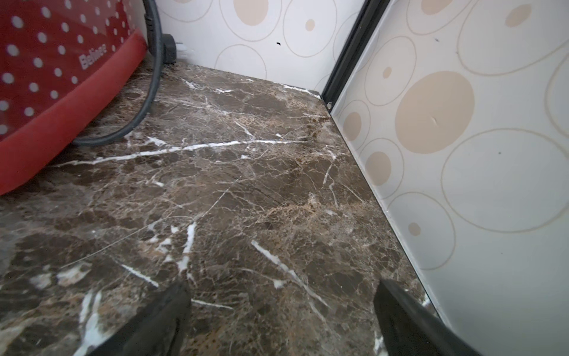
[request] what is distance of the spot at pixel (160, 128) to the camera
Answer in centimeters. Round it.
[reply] 23 centimeters
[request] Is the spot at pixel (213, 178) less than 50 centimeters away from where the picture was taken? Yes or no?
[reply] Yes
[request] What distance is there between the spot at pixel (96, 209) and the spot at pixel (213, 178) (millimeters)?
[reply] 97 millimeters
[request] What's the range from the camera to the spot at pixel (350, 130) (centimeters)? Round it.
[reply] 43 centimeters
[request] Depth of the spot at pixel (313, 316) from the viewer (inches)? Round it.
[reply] 7 inches
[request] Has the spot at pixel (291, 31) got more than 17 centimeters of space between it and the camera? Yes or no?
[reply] Yes
